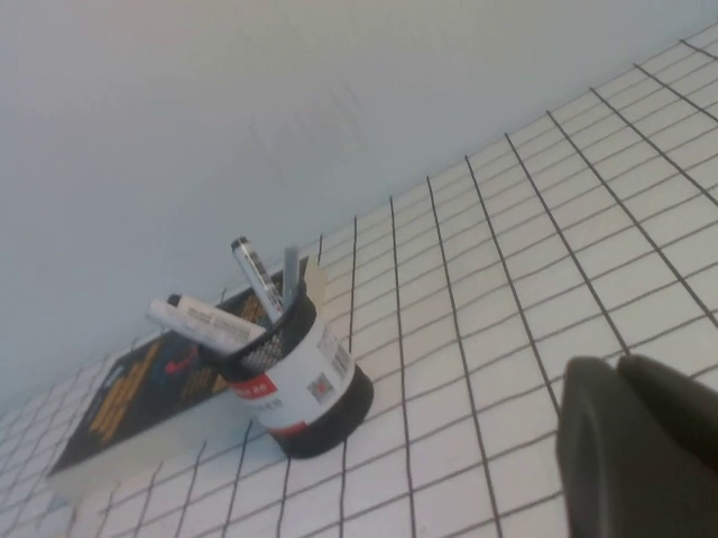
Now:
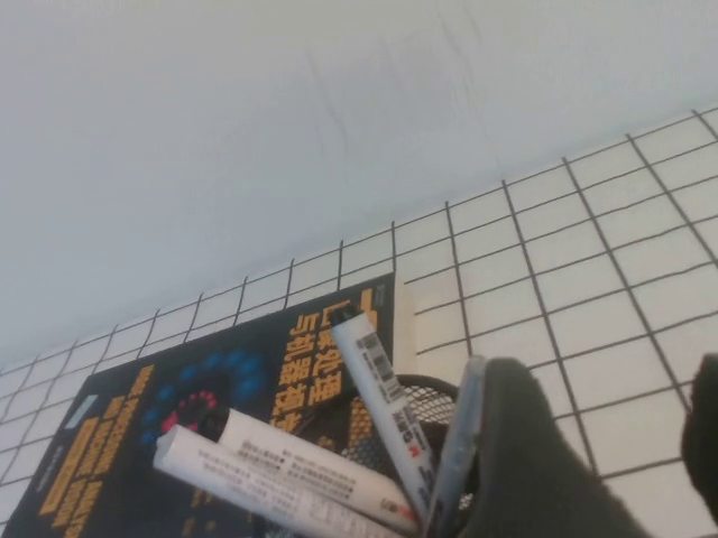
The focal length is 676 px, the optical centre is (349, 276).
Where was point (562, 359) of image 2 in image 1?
[399, 286]
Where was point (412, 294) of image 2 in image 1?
[325, 273]
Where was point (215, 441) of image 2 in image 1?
[175, 306]
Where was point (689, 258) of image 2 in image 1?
[475, 220]
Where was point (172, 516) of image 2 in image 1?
[169, 405]
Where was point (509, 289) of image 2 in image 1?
[381, 257]
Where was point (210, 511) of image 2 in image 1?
[191, 397]
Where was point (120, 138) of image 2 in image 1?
[129, 195]
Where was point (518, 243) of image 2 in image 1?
[391, 232]
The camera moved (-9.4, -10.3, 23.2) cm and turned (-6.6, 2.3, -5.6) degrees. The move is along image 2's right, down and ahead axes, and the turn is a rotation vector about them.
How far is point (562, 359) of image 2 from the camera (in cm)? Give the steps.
In image 1: (399, 286)
Lens distortion: small
With the camera's turn undone = (399, 286) rotated by (6.6, -2.3, 5.6) degrees = (375, 212)
Disparity in x = 375 − 562 = -187 px
Pixels from centre = 375 − 349 = 26 px
Depth = (focal length × move right − pixels from centre × move ahead) ÷ disparity = (676 × (-9.4) − 26 × 23.2) ÷ (-187) = (-6354.4 − 603.2) ÷ (-187) = -6957.6 ÷ (-187) = 37.2 cm
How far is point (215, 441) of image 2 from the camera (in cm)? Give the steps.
In image 1: (175, 306)
Lens distortion: small
With the camera's turn undone = (175, 306) rotated by (6.6, -2.3, 5.6) degrees = (147, 209)
Disparity in y = 209 − 441 = -232 px
Pixels from centre = 209 − 276 = -67 px
Depth = (focal length × move down − pixels from centre × move ahead) ÷ disparity = (676 × (-10.3) − (-67) × 23.2) ÷ (-232) = (-6962.8 − (-1554.4)) ÷ (-232) = -5408.4 ÷ (-232) = 23.3 cm
